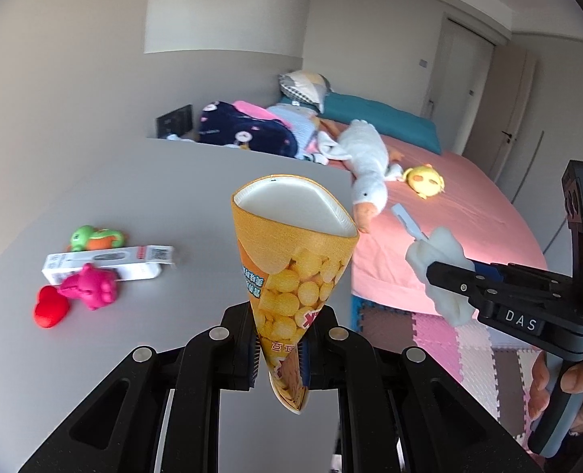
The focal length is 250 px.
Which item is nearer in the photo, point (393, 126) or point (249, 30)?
point (249, 30)

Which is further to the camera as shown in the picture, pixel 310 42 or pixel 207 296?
pixel 310 42

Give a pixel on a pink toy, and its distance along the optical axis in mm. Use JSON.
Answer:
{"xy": [92, 284], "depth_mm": 164}

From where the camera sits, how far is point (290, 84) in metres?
1.573

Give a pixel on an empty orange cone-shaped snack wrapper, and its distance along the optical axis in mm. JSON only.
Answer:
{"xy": [293, 251], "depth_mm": 62}

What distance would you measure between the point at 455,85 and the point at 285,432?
14.856 ft

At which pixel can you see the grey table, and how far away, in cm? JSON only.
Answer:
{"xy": [151, 184], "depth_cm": 35.0}

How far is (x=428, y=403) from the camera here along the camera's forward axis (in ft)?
0.154

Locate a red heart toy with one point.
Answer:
[50, 306]

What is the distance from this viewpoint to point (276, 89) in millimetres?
1567

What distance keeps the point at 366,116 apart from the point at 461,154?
2460mm

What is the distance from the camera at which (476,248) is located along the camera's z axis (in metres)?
0.857

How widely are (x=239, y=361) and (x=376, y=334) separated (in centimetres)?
109.4

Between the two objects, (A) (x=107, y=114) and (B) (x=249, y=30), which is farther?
(B) (x=249, y=30)

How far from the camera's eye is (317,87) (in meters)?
1.665

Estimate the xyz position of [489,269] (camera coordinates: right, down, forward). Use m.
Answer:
(0.162, 0.028, 0.154)

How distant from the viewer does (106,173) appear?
36.1cm

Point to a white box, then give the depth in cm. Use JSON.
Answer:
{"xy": [106, 262], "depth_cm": 19.6}

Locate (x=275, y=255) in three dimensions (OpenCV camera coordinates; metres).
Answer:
(-0.004, 0.005, 0.064)

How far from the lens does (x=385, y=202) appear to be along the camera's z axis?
94.5cm

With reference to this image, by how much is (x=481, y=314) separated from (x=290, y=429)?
5.99 inches

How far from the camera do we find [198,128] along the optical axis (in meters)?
0.722

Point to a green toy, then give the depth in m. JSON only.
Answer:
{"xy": [94, 237], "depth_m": 0.216}
